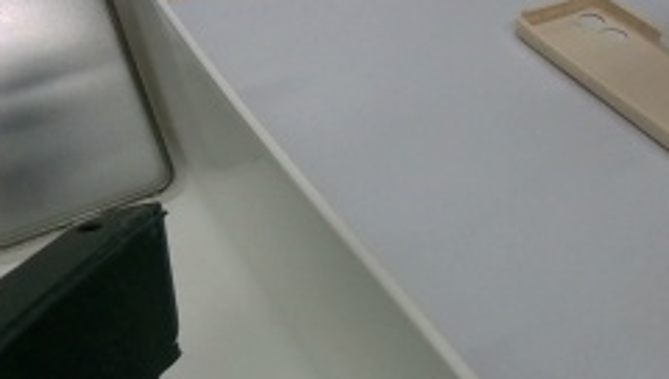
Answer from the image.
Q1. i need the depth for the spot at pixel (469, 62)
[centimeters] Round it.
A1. ~36 cm

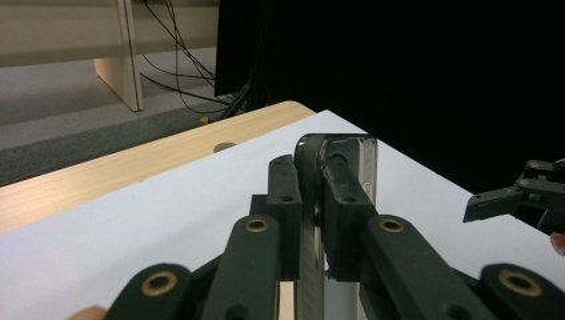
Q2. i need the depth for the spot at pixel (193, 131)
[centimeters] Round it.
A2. ~51 cm

